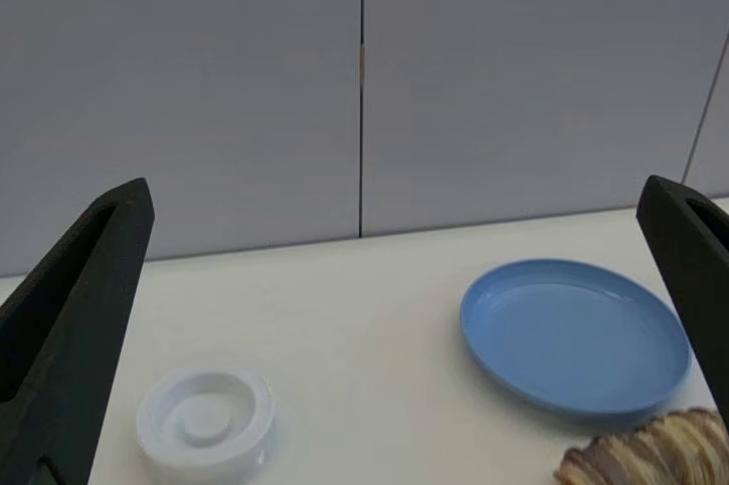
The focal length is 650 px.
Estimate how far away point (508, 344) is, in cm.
58.7
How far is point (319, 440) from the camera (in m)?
0.509
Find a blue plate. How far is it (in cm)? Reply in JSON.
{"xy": [575, 337], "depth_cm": 59.6}
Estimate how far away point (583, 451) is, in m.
0.461
